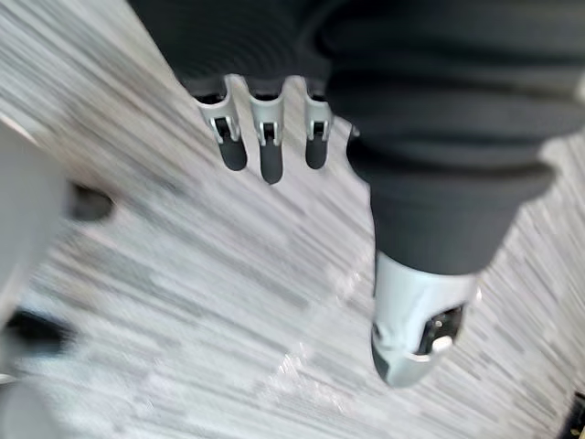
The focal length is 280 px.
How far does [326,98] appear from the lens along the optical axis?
6.3cm

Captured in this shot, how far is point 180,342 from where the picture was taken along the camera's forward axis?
1.903ft

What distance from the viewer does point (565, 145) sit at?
1168 mm

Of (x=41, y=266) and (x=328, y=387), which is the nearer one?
(x=41, y=266)

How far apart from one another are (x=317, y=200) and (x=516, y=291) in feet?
3.301

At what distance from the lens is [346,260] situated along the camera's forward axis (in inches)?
28.95

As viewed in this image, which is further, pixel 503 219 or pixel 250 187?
pixel 250 187

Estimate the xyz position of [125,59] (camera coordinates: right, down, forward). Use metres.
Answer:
(-0.300, -0.287, 0.472)

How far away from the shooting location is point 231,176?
57.9cm

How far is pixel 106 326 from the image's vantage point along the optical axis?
0.522 m

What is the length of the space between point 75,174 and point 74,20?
24.5 cm

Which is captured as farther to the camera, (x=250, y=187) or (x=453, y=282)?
(x=250, y=187)

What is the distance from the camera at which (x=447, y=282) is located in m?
0.063

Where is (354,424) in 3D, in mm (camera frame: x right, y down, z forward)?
(160, 590, 828)

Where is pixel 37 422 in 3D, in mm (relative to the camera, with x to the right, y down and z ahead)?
(-472, 349, 483)

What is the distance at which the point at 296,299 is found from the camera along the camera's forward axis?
0.687 metres

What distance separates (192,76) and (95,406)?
69.4 cm

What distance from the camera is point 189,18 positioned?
0.199ft

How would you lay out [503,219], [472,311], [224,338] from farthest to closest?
[472,311] → [224,338] → [503,219]

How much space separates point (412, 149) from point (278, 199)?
58.3 centimetres

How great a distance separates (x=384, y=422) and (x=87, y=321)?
87.8 centimetres

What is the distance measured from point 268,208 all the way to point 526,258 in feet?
3.686

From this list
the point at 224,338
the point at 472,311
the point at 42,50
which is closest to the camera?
the point at 42,50
